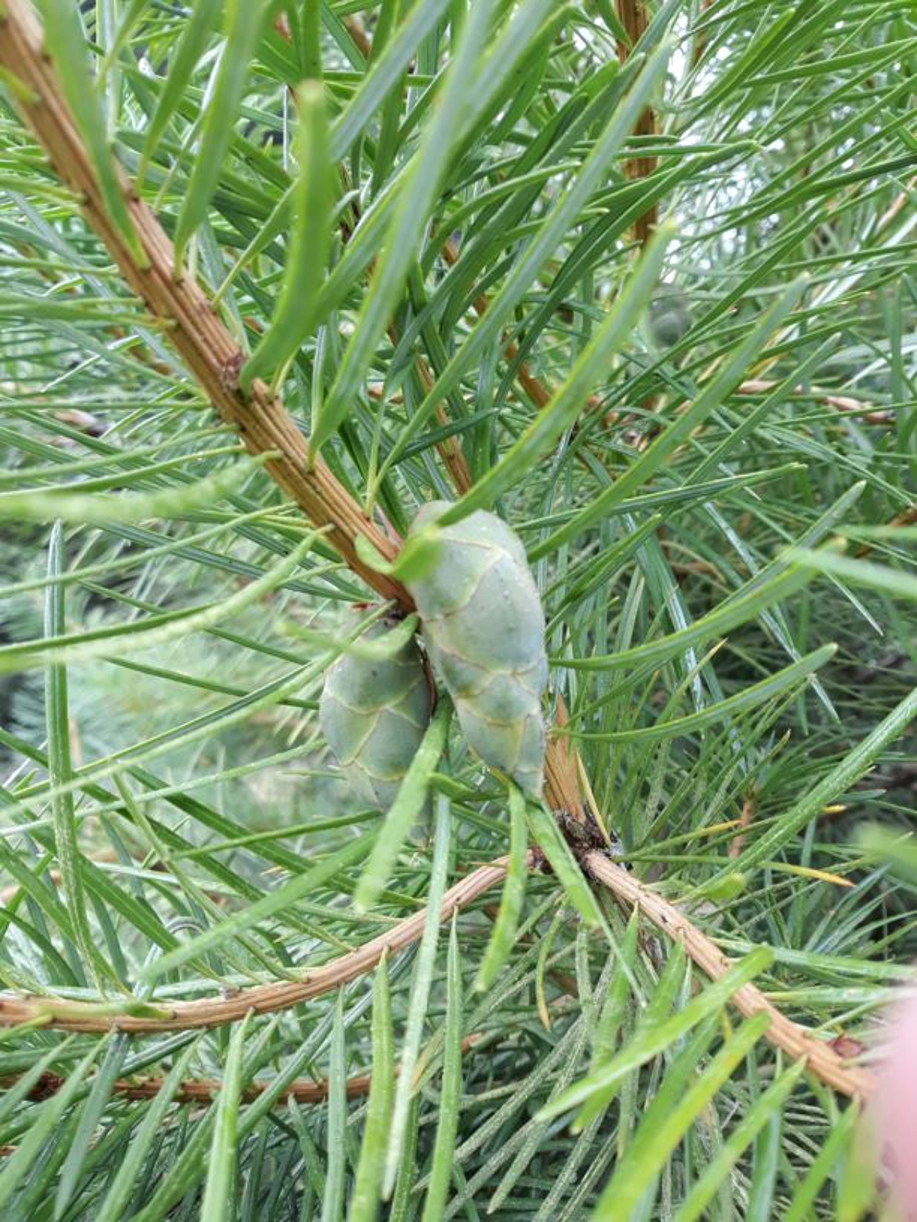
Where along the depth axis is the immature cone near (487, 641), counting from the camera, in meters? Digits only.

0.167

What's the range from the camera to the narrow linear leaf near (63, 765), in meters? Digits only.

0.178

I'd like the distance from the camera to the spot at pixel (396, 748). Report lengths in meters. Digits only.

0.182

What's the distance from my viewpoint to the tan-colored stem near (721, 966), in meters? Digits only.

0.184

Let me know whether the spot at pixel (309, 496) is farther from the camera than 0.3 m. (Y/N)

N

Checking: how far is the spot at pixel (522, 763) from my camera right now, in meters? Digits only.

0.178

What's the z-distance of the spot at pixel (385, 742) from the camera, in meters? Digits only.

0.182

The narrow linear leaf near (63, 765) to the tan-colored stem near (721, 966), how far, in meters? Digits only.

0.093

